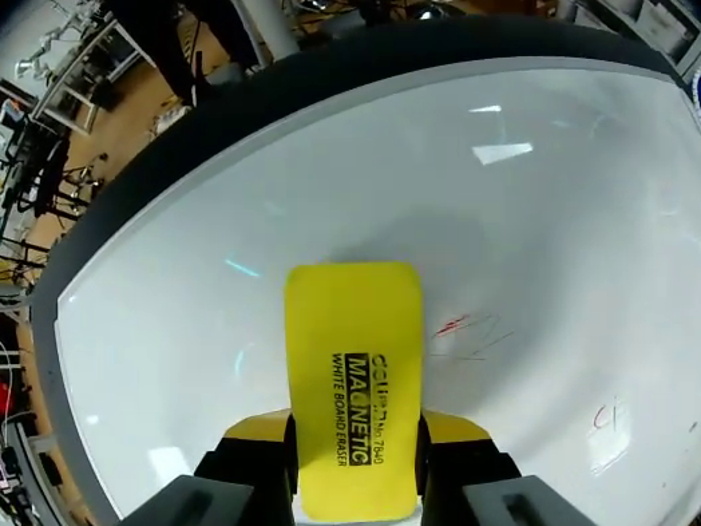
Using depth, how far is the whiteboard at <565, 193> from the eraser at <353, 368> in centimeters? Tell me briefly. It comes to 14.2cm.
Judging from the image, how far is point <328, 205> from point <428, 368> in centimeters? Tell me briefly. Estimated: 9.2cm.
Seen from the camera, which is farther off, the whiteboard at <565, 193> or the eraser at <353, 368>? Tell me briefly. Looks like the whiteboard.
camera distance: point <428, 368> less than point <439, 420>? no
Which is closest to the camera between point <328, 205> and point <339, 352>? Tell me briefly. It's point <339, 352>.
